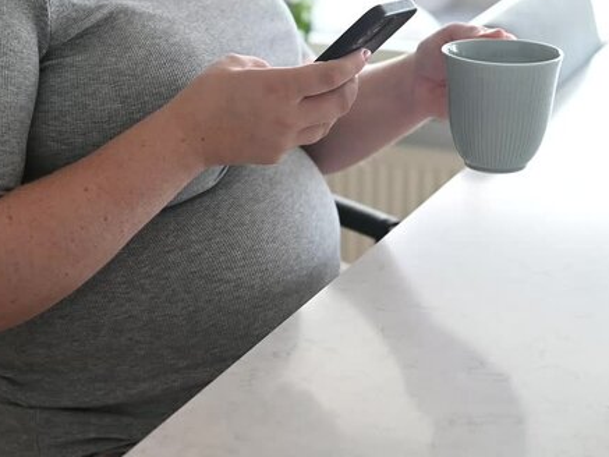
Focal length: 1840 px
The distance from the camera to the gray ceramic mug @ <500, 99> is 1.4 meters.
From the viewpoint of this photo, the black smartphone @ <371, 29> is 1.3 meters away.
